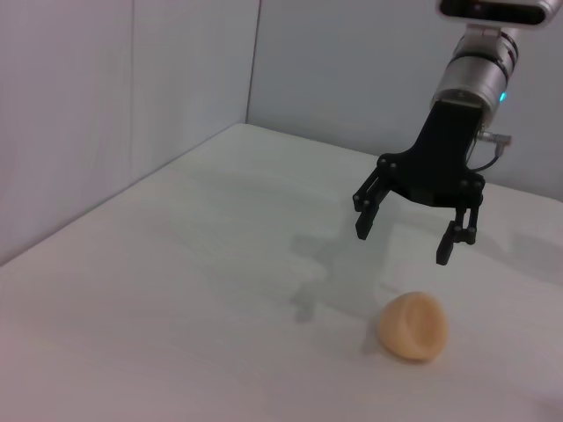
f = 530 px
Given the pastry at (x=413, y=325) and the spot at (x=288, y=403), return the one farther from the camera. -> The pastry at (x=413, y=325).
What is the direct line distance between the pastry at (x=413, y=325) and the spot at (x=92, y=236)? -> About 0.318 m.
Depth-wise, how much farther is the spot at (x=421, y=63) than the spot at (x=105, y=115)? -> About 0.258 m.
